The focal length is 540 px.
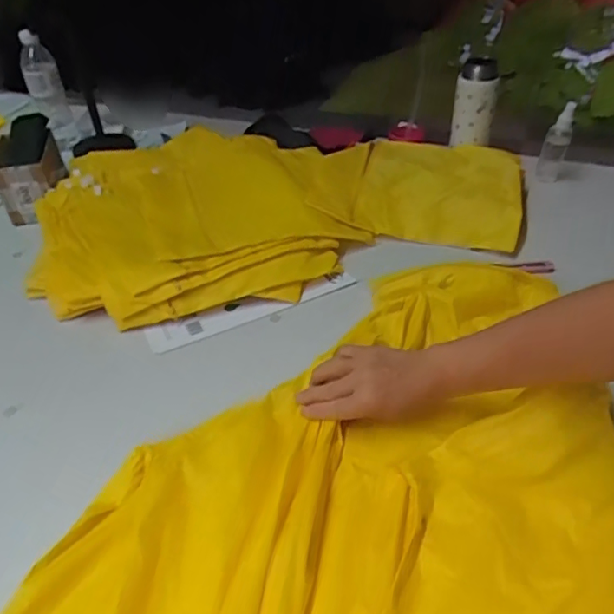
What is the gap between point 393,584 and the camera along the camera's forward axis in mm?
423

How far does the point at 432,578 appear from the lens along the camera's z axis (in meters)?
0.431

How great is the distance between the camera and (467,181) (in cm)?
89.1

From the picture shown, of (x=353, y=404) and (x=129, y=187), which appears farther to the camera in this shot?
(x=129, y=187)

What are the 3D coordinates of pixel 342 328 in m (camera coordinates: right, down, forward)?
(0.049, 0.029, 0.733)

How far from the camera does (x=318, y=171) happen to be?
88.7 cm

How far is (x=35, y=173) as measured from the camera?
860 millimetres

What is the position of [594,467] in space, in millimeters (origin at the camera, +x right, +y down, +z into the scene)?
(264, 147, 495)

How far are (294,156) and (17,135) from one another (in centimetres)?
45.7

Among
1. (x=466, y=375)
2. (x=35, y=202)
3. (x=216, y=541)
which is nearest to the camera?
(x=216, y=541)

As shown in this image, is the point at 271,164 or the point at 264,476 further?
the point at 271,164

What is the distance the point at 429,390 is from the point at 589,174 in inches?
28.24

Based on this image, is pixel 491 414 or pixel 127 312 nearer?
pixel 491 414

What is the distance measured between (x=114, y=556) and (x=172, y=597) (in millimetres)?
63

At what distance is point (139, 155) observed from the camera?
932mm

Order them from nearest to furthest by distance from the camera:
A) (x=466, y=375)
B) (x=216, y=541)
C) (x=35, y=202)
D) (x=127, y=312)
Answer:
1. (x=216, y=541)
2. (x=466, y=375)
3. (x=127, y=312)
4. (x=35, y=202)

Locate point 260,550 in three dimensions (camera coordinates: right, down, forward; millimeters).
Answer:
(-39, 205, 456)

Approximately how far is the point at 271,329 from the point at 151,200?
0.320 metres

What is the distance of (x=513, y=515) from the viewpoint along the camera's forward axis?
0.474m

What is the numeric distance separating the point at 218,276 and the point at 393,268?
0.891 feet

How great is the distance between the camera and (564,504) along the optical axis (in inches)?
18.86

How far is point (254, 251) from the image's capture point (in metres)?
0.753

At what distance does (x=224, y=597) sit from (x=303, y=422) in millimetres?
181
